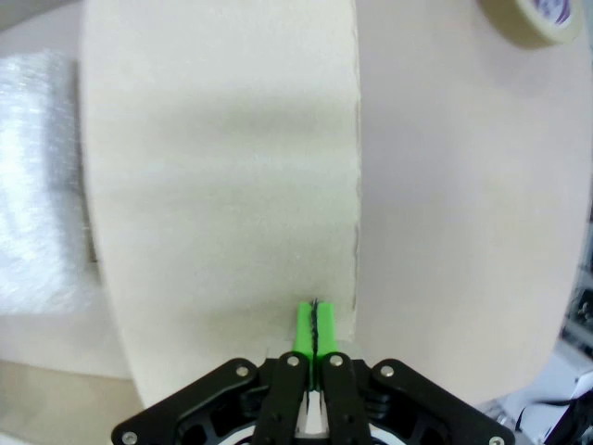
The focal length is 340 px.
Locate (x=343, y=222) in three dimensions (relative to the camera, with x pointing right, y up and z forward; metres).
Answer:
(0.021, 0.004, 0.147)

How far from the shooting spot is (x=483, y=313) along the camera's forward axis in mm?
302

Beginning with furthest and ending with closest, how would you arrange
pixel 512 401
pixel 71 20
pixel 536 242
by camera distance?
pixel 512 401, pixel 536 242, pixel 71 20

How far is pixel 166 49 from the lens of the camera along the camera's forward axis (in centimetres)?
11.9

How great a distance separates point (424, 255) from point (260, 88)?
8.25 inches

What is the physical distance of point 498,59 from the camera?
0.233 meters

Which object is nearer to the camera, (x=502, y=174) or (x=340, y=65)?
(x=340, y=65)

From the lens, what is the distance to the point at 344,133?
0.447 feet

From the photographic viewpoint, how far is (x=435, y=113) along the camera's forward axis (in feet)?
0.792

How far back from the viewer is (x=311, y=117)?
133mm

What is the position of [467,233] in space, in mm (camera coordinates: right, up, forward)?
(155, -2, 274)

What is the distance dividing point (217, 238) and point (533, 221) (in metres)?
0.313

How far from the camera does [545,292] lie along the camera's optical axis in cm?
31.1

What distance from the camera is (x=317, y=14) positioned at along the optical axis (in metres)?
0.120

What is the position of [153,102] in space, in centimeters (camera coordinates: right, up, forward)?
(-6.2, 5.5, 12.5)

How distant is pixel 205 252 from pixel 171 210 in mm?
24

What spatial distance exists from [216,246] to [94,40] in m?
0.113

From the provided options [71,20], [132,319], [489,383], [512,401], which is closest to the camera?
[132,319]

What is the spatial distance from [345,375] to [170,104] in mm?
125

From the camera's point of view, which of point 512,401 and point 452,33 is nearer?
point 452,33

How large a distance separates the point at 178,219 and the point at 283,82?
7.4cm

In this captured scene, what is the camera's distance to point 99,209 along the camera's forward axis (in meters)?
0.135
